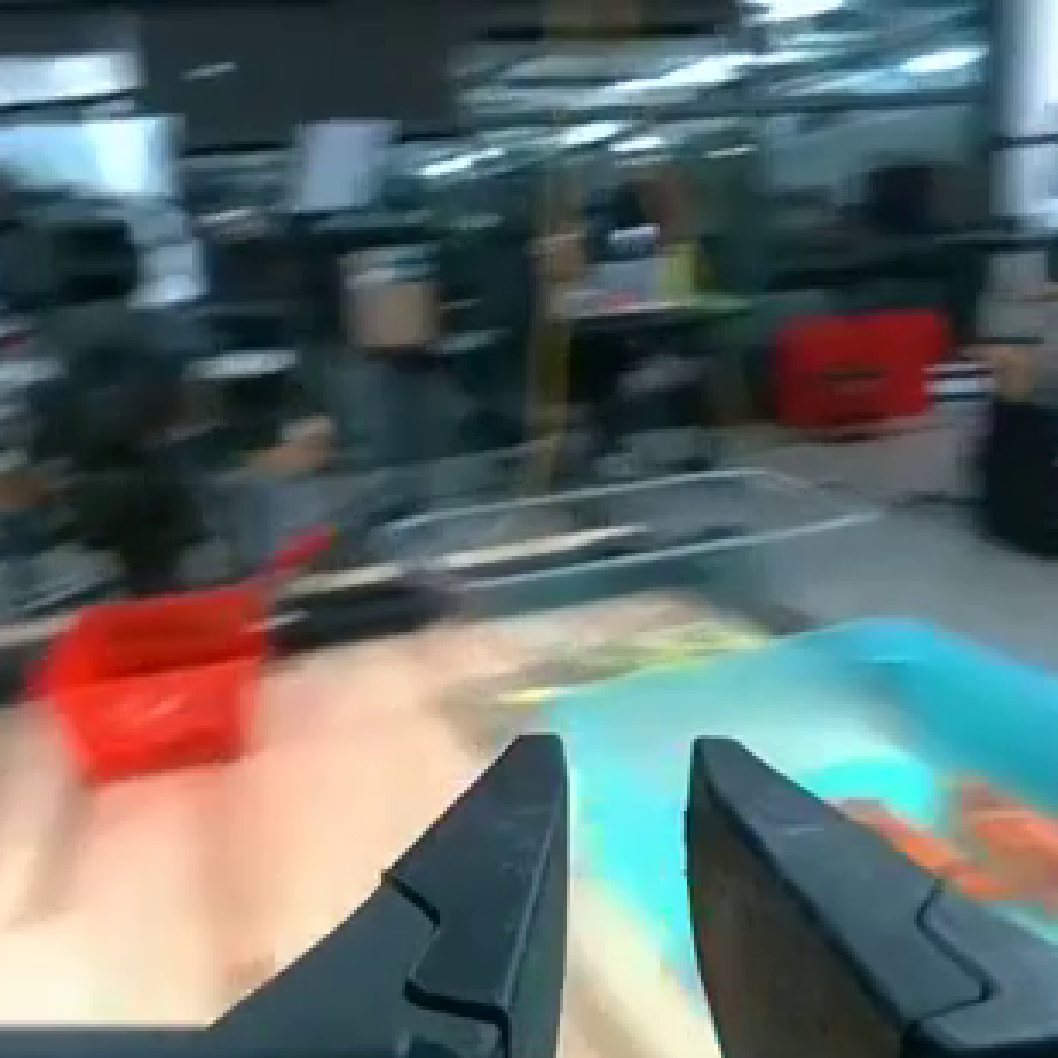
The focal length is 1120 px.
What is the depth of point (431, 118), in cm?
456.2
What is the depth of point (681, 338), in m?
5.039
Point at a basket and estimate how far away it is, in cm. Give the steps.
Location: (132, 736)
Edges: (43, 702), (258, 671)
Size in pixels = sqrt((258 - 43)**2 + (702 - 671)**2) = 217 px
Real size ~ 10.6 cm
Distance = focal length * real size / size in pixels = 1120 * 10.6 / 217 = 54.7 cm
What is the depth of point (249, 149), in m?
4.359
